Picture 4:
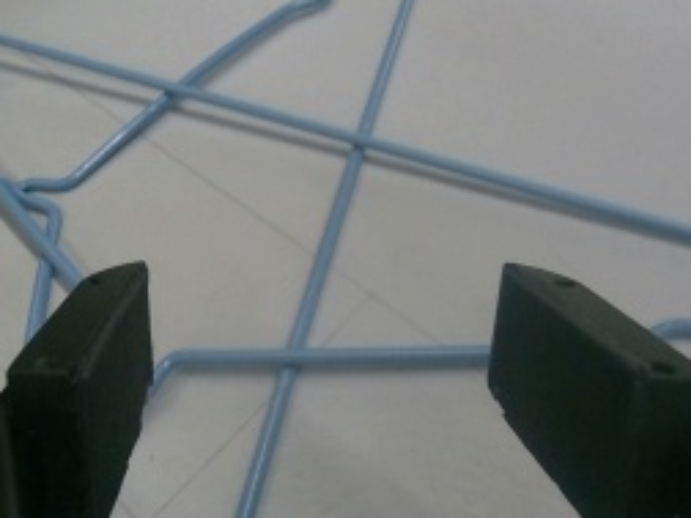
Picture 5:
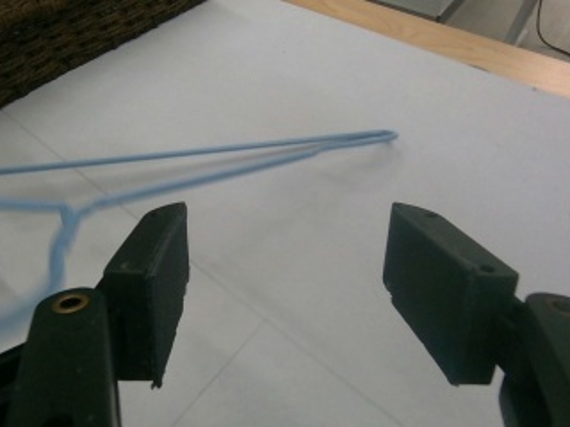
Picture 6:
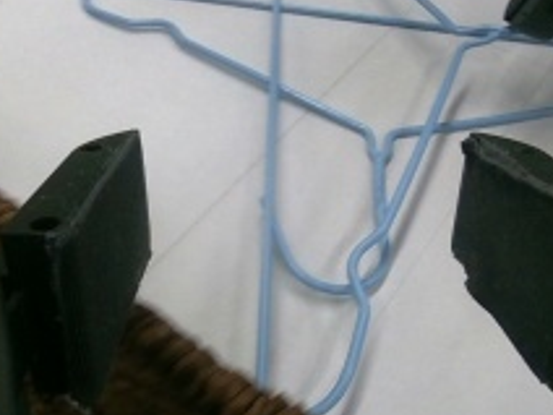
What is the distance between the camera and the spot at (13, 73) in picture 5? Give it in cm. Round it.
30 cm
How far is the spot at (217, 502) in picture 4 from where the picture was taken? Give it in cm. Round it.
15 cm
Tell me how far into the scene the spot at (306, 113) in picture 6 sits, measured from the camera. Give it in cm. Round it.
31 cm
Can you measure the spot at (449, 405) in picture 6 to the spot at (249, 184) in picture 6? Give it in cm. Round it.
13 cm
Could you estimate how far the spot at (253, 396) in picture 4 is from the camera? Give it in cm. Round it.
17 cm
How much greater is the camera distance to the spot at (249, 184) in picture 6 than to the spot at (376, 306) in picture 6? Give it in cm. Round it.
4 cm
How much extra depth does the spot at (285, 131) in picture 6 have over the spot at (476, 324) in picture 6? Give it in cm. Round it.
6 cm
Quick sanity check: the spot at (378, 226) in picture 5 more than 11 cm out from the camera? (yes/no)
yes
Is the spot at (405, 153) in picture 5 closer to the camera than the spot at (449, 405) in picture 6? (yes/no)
no
